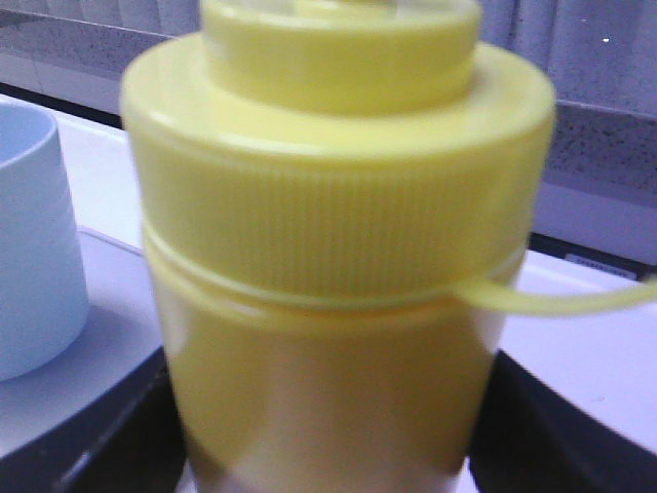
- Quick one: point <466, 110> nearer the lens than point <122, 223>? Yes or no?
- yes
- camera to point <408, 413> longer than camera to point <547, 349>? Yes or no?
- no
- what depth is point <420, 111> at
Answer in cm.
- approximately 6.3 centimeters
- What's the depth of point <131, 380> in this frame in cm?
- approximately 8.3 centimeters
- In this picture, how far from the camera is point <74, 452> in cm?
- approximately 6.6 centimeters
